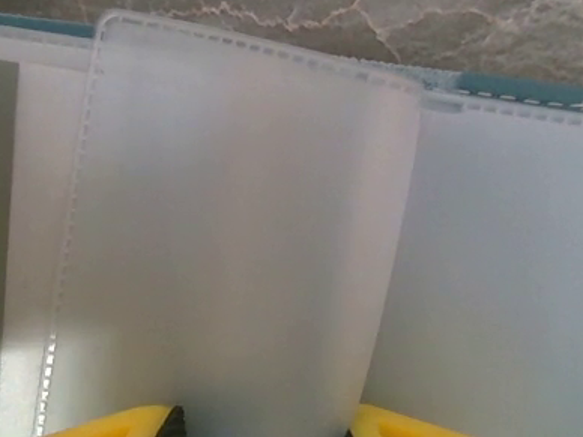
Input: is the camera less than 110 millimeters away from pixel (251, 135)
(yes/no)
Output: yes
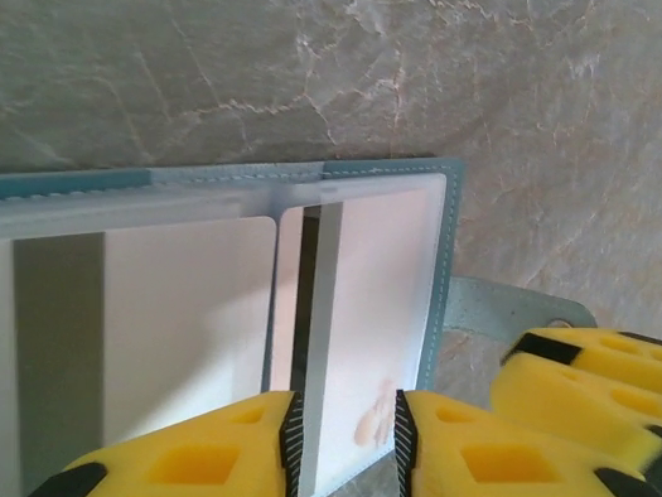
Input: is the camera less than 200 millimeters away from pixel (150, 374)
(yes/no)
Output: yes
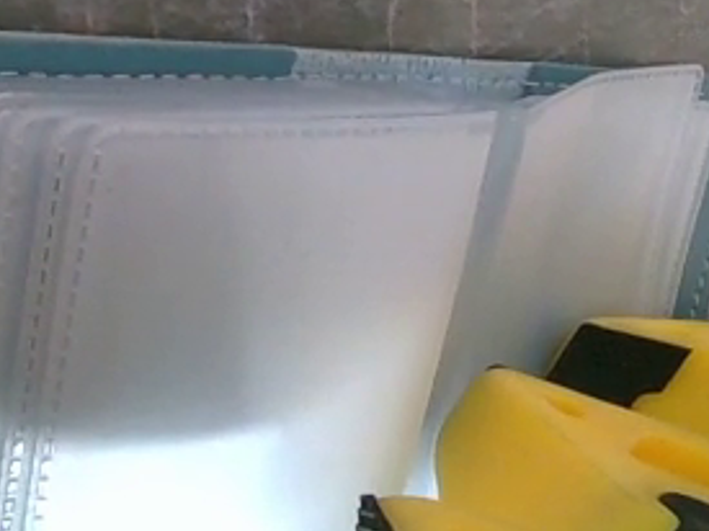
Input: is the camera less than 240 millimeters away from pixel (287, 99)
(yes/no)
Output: yes
